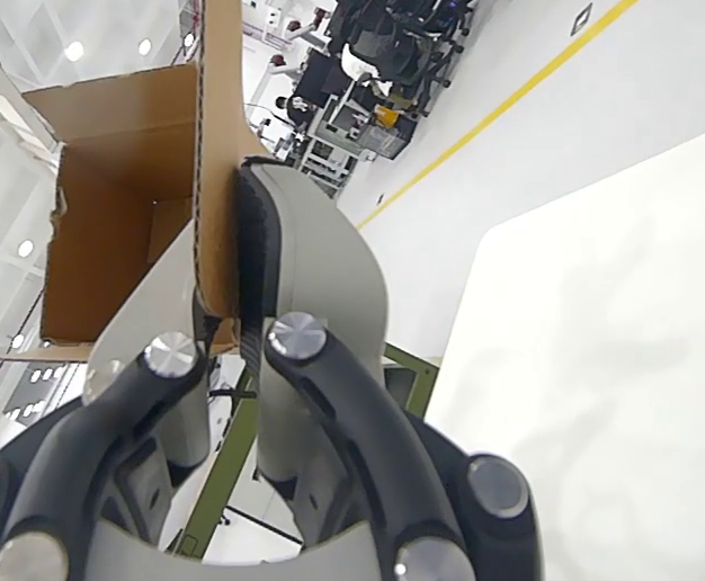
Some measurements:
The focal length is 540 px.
Depth reading at pixel <198, 398>?
around 0.09 m
So how far away from us is pixel <523, 69> in this picture?
around 3.01 m
I'd like the distance from the camera to pixel <101, 167>.
around 0.21 m
